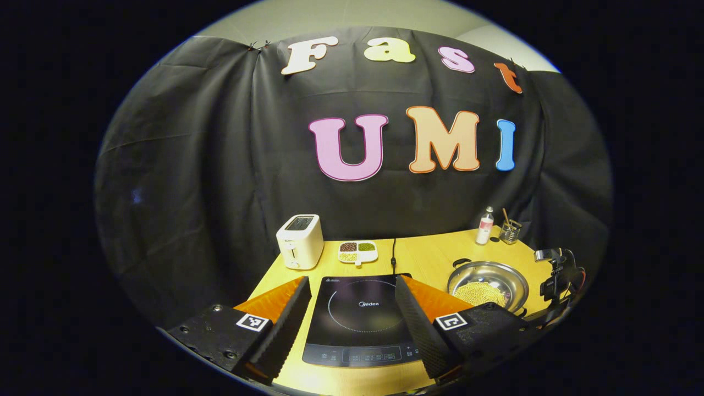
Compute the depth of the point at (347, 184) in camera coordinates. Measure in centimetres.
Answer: 68.3 centimetres
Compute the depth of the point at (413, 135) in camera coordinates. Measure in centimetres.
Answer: 59.1 centimetres
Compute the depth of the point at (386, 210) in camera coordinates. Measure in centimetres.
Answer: 70.8 centimetres
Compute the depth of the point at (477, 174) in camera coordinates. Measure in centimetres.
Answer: 62.5 centimetres
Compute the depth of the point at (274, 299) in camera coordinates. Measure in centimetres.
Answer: 9.4 centimetres
